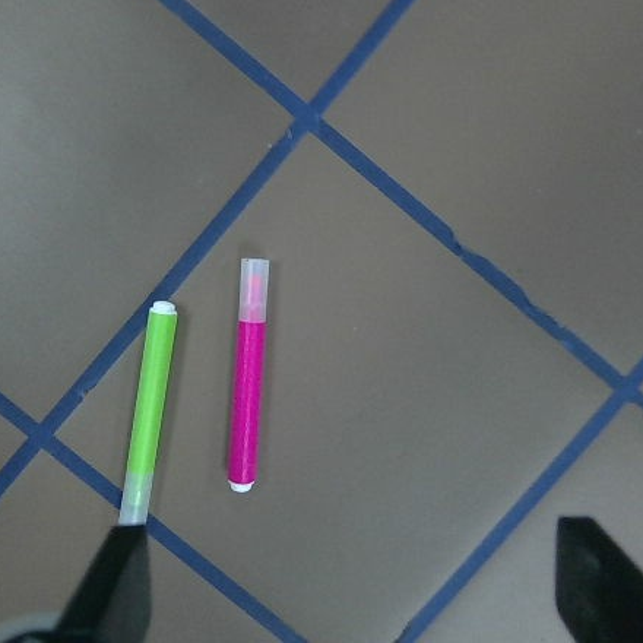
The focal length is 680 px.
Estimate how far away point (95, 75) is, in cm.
38.0
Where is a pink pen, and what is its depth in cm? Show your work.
Position in the image: (255, 269)
Edges: (240, 492), (255, 258)
Apparent size = sqrt((255 - 240)^2 + (492 - 258)^2) = 234 px
True size: about 13.4 cm
Distance from the camera = focal length * true size / apparent size = 680 * 13.4 / 234 = 38.9 cm
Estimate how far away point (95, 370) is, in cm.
39.3
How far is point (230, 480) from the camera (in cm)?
38.8
